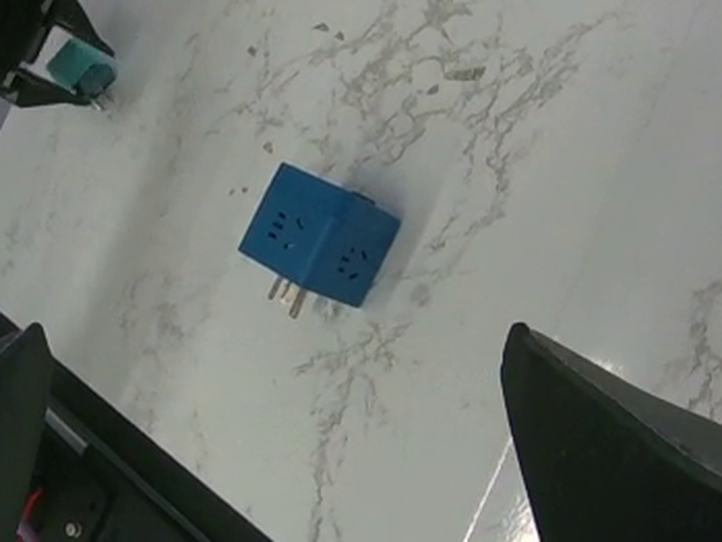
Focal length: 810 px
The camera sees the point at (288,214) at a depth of 453 mm.
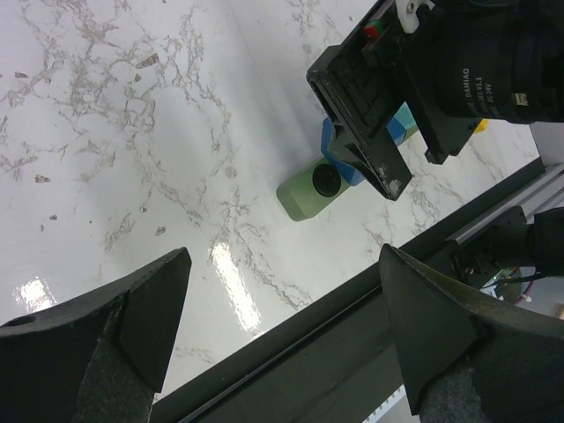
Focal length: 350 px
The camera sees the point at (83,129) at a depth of 305 mm.
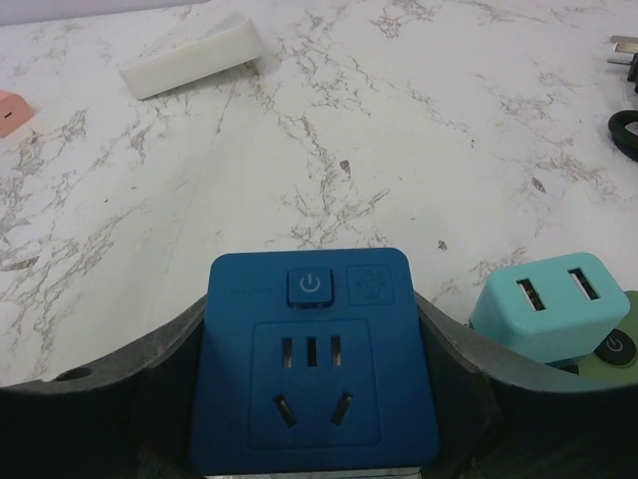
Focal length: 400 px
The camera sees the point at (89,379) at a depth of 69 mm.
